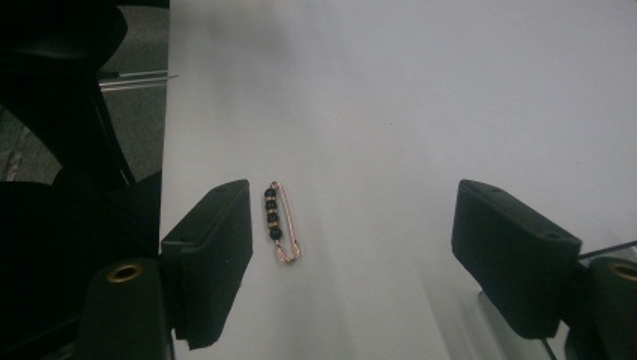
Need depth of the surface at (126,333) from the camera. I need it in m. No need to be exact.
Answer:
0.05 m
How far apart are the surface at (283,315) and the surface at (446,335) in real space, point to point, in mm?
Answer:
88 mm
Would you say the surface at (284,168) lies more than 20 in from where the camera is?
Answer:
no
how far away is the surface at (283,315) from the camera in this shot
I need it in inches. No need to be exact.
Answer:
7 in
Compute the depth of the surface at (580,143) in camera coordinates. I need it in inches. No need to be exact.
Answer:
10 in
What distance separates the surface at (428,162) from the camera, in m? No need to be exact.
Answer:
0.23 m
